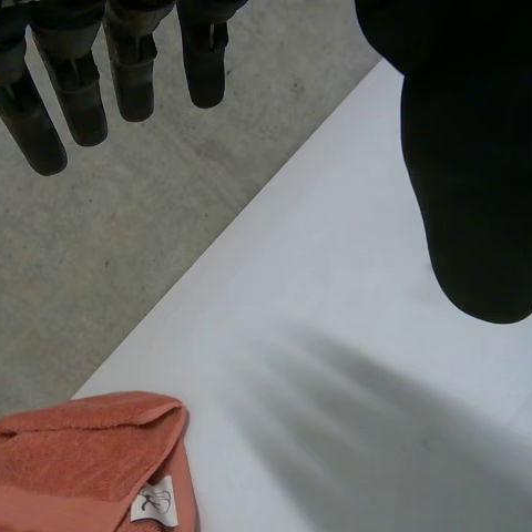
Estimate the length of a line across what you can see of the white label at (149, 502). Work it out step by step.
Physical size ≈ 2.8 cm
Edge pixels: (133, 502), (174, 502)
Size in pixels = 174 − 133 = 41 px
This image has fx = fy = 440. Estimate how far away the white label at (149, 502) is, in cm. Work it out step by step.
Depth = focal length × physical size ÷ size in pixels = 440 × 2.8 ÷ 41 = 30.0 cm
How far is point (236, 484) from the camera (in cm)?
27.9
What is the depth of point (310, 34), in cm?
70.9
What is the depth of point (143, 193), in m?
0.66
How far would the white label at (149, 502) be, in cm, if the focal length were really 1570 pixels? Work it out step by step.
Depth = focal length × physical size ÷ size in pixels = 1570 × 2.8 ÷ 41 = 107.2 cm
